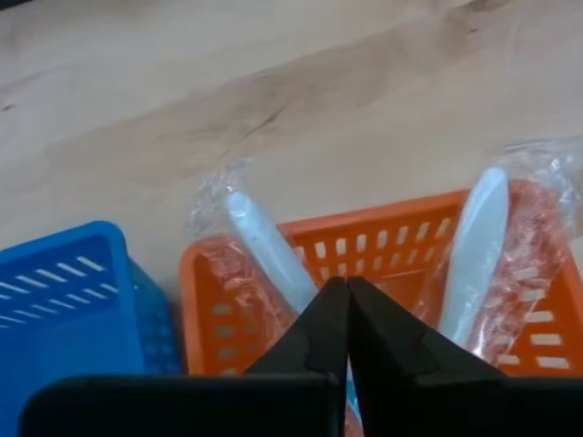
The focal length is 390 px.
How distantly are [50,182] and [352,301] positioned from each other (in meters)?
0.176

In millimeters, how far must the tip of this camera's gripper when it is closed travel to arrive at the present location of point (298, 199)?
79

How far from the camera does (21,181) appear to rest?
200 millimetres

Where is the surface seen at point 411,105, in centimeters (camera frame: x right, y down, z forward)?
(5.8, -5.5, 18.7)

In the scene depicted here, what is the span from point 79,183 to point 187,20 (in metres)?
0.104

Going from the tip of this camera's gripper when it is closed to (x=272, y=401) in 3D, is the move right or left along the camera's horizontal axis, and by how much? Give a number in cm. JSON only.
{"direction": "left", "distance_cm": 1.9}

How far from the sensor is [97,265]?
0.142m

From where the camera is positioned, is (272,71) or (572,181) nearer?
(572,181)

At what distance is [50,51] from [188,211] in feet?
0.411

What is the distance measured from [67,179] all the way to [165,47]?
84 millimetres

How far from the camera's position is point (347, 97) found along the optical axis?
192 mm

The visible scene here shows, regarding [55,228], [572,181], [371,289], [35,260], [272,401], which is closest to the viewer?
[272,401]

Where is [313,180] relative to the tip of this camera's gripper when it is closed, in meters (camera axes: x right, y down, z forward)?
(-0.006, -0.038, 0.074)

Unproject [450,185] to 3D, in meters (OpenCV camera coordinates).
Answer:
(0.072, -0.015, 0.175)

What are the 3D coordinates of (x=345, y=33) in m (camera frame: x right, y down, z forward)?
(0.028, -0.096, 0.203)

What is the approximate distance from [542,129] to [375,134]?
0.078 metres

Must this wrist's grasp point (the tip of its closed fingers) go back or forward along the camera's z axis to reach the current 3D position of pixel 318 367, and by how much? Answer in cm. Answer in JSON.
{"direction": "back", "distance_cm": 5.0}

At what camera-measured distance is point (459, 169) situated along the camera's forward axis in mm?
176

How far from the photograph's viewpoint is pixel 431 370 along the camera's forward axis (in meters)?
0.057

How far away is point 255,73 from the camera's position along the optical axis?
202mm

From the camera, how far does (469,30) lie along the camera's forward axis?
19.5cm

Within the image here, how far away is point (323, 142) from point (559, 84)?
118 mm

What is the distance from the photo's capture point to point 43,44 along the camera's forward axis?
0.222 metres

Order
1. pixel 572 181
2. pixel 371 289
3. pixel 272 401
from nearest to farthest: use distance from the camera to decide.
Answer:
pixel 272 401 < pixel 371 289 < pixel 572 181

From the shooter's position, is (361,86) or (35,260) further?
(361,86)

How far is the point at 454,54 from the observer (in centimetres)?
19.2
